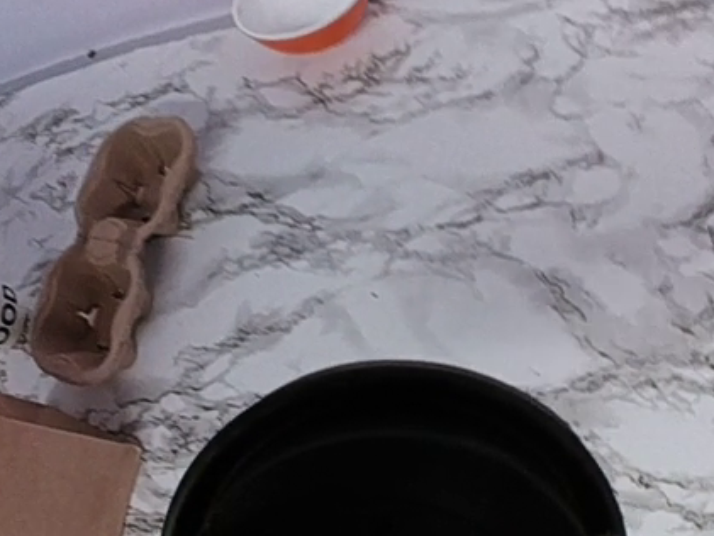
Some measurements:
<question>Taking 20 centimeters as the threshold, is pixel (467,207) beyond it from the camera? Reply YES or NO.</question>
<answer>YES</answer>
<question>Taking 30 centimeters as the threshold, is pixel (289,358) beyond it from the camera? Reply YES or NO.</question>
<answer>YES</answer>
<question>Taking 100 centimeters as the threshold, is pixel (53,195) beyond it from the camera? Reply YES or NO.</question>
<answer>NO</answer>
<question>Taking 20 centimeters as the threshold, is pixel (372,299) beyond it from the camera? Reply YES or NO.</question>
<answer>YES</answer>
